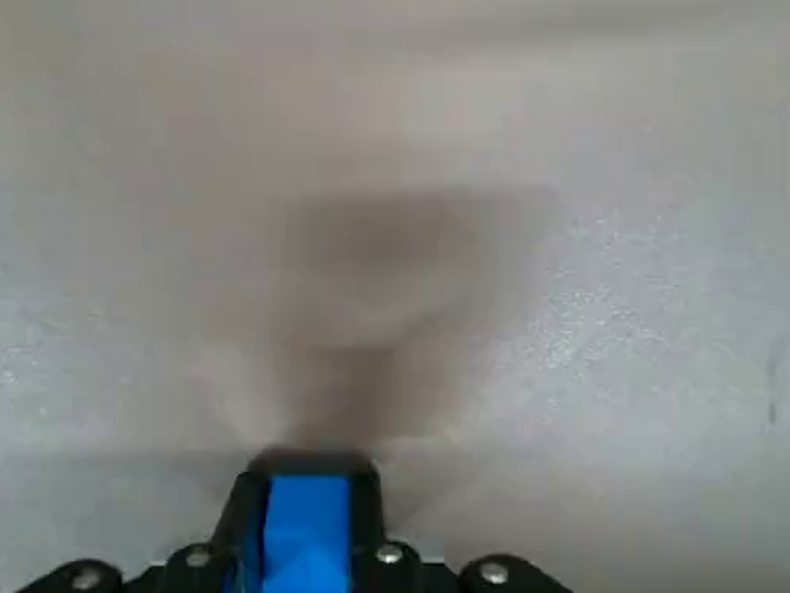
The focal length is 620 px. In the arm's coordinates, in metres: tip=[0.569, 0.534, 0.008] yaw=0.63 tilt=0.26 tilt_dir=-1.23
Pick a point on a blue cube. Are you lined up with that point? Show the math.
Blue cube: at (306, 558)
Going straight down, the gripper lands at: (310, 499)
Offset right in the picture ~ 0.004 m
Offset up in the picture ~ 0.012 m (as if seen from straight overhead; perspective puts the point's pixel below the landing spot)
Picture right, in the arm's axes = (cos(yaw), sin(yaw)) = (cos(0.63), sin(0.63)) = (0.808, 0.589)
Picture up, in the arm's axes = (-sin(yaw), cos(yaw)) = (-0.589, 0.808)
Move = offset right * picture right + offset up * picture up = 0.004 * (0.808, 0.589) + 0.012 * (-0.589, 0.808) = (-0.004, 0.012) m
Target = tip + move = (0.569, 0.534) + (-0.004, 0.012) = (0.565, 0.546) m
Distance to move = sqrt((-0.004)**2 + 0.012**2) = 0.013 m
Lined up (within 0.02 m)? 0.013 < 0.02, so yes
